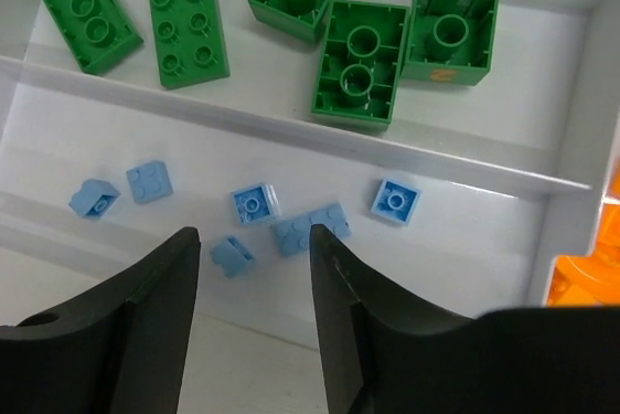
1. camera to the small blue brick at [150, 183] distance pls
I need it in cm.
The camera is 19.4 centimeters from the small blue brick at [150, 183].
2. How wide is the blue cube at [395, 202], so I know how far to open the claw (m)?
Probably around 0.015 meters.
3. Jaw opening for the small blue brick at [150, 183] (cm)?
About 1.8 centimeters, judging by the image.
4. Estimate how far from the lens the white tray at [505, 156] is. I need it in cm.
Maybe 18.0 centimeters.
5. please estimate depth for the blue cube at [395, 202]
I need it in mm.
The depth is 180 millimeters.
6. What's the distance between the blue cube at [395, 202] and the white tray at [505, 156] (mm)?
roughly 50 millimeters
